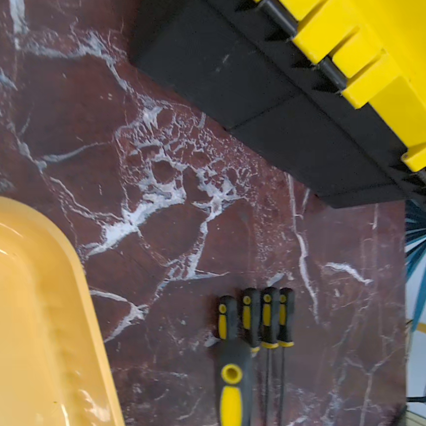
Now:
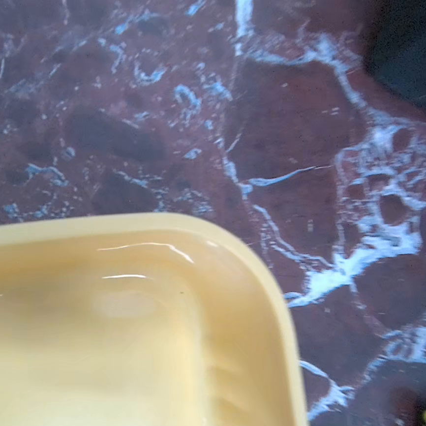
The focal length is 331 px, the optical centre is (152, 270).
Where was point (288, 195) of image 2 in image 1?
[78, 167]
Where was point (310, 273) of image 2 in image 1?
[105, 227]
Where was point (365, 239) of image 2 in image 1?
[145, 196]
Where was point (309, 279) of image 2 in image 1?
[104, 231]
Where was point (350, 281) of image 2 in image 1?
[136, 228]
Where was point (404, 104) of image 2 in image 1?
[163, 90]
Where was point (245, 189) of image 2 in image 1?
[41, 165]
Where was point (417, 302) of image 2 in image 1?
[188, 237]
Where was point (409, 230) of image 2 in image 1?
[177, 186]
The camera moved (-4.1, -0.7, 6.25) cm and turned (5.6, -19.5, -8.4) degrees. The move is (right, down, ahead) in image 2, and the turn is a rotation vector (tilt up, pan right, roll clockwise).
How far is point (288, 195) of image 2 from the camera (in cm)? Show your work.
In image 1: (78, 167)
Lens distortion: small, but non-square pixels can throw off triangulation
Estimated depth ≈ 20.2 cm
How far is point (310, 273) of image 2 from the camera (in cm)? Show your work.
In image 1: (105, 227)
Lens distortion: small
With the camera's turn undone = (105, 227) rotated by (-5.6, 19.5, 8.4) degrees = (223, 261)
Shift in x = 223 - 310 = -87 px
Pixels from centre = 223 - 152 = 71 px
Depth = (focal length × move right - pixels from centre × move ahead) / shift = (331 × (-4.1) - 71 × 6.25) / (-87) = (-1357.1 - 443.75) / (-87) = -1800.85 / (-87) = 20.7 cm
